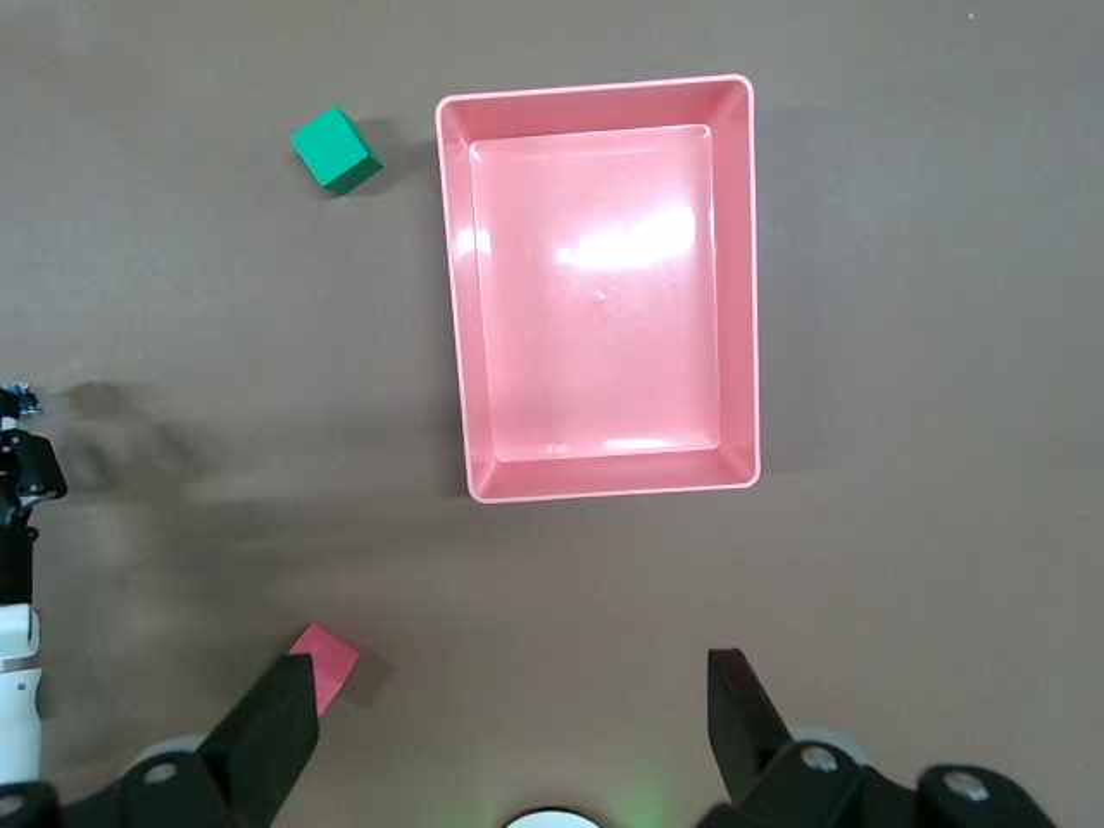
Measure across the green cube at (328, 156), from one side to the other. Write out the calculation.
Physical size ≈ 5.3 cm
Edge pixels: (309, 170), (360, 135)
Size in pixels = sqrt((360 - 309)^2 + (170 - 135)^2) = 62 px
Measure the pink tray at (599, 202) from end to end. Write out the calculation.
Physical size ≈ 32.3 cm
Edge pixels: (593, 87), (622, 492)
Size in pixels = sqrt((622 - 593)^2 + (492 - 87)^2) = 406 px
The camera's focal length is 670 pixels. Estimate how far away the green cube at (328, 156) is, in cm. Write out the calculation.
Depth = focal length * physical size / size in pixels = 670 * 5.3 / 62 = 57.3 cm
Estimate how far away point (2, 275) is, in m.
0.630
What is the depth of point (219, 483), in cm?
66.3
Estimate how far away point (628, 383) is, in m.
0.633
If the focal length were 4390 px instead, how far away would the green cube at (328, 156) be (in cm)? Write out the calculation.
Depth = focal length * physical size / size in pixels = 4390 * 5.3 / 62 = 375.3 cm
